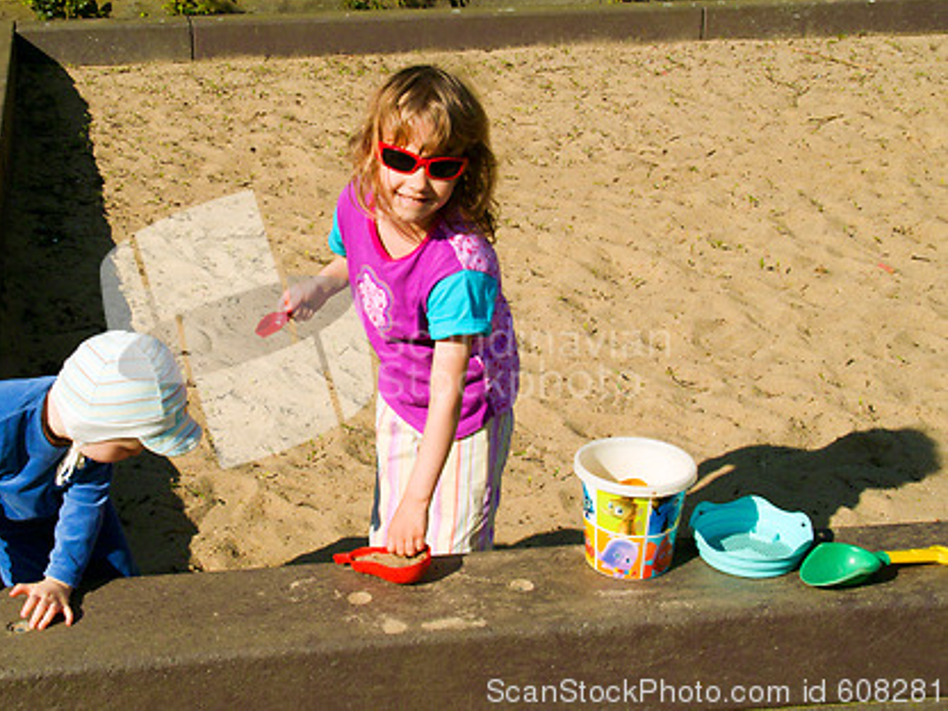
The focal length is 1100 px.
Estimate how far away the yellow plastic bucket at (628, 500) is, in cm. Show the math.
Edges: (635, 437), (635, 580)
Actual size ≈ 30.7 cm
Apparent size = 580 - 437 = 143 px
Distance = focal length · actual size / apparent size = 1100 · 30.7 / 143 = 236.2 cm
